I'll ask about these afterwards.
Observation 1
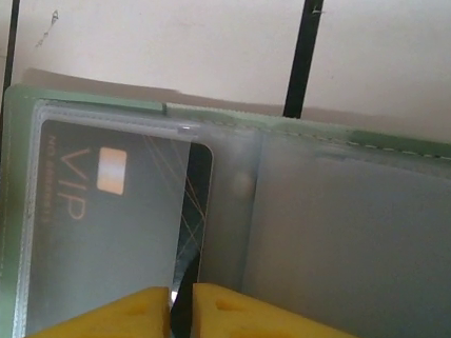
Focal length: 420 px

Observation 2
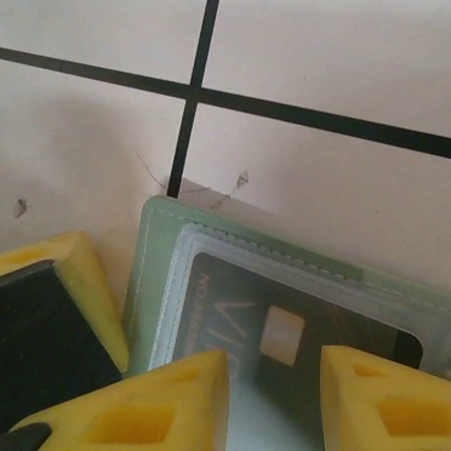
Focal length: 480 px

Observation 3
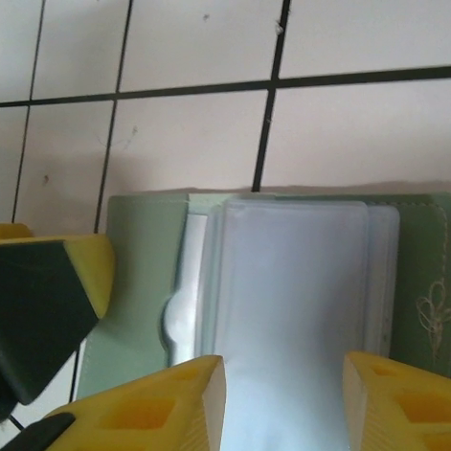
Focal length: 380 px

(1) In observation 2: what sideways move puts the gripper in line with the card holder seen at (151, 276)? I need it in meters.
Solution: left: 0.03
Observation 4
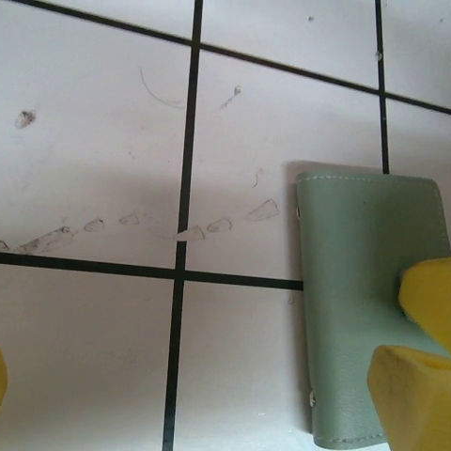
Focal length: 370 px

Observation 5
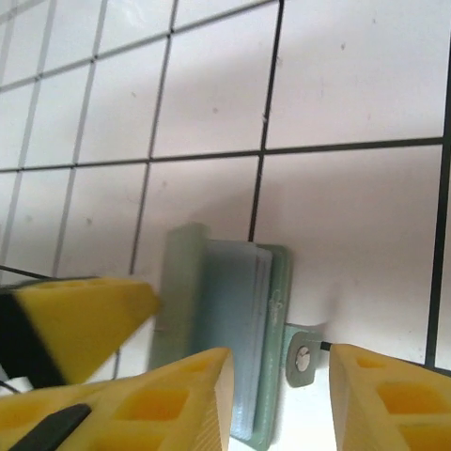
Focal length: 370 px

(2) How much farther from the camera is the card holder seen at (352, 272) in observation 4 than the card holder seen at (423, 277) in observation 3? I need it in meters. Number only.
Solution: 0.04
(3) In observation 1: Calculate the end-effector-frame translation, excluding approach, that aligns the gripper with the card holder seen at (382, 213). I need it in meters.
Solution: right: 0.04 and up: 0.03
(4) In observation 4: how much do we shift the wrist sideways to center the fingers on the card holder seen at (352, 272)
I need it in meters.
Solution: right: 0.06
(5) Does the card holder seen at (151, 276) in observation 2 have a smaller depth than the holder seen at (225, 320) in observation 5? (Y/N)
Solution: Y.
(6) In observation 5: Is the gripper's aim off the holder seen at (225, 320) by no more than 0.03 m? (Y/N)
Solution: N.
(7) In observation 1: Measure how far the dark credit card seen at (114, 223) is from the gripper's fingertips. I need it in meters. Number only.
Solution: 0.03
